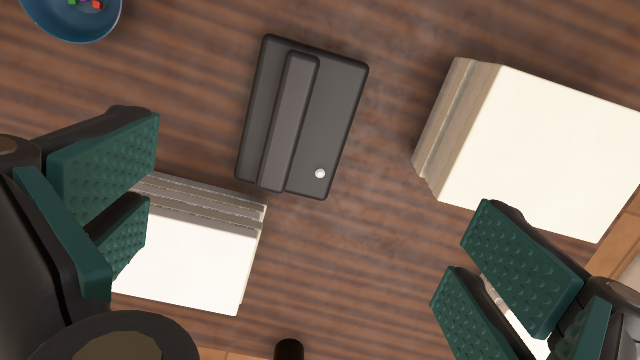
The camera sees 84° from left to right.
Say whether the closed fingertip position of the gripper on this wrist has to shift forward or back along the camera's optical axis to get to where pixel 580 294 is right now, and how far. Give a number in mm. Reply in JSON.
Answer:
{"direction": "back", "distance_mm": 41}

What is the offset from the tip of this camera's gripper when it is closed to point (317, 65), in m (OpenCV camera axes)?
(-0.001, -0.188, 0.404)

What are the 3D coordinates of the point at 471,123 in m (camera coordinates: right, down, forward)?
(0.206, -0.077, 0.480)

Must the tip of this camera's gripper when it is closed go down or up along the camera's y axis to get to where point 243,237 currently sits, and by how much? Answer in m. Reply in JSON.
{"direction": "down", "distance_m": 0.077}

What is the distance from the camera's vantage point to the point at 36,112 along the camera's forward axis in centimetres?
62.1

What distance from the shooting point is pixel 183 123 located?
2.093 feet

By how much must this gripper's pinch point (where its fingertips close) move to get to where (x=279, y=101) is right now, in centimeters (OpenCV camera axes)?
(-6.0, -13.7, 42.2)

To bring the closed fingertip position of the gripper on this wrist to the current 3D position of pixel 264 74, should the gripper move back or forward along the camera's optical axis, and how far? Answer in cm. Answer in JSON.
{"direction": "forward", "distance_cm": 43.8}

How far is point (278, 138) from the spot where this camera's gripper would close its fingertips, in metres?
0.456

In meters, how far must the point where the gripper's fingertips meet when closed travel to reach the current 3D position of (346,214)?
0.601

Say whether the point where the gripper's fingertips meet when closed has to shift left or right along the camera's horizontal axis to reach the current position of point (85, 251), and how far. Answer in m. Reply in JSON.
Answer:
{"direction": "left", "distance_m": 0.029}

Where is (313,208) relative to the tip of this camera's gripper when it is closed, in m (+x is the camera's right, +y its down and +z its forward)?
(-0.010, 0.043, 0.588)

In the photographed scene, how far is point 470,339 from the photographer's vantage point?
115 millimetres

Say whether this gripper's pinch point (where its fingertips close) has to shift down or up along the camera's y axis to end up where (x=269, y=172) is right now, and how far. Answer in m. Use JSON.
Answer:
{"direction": "up", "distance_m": 0.028}

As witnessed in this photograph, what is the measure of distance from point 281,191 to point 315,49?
240mm

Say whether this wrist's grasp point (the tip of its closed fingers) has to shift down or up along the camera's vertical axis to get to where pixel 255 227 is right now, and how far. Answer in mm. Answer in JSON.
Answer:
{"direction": "down", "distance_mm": 65}

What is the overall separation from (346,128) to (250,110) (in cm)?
16.5

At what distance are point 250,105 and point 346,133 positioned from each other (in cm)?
16.9

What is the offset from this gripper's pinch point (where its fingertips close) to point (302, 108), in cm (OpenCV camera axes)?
(-2.5, -12.7, 42.7)

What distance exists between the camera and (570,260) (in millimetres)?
94
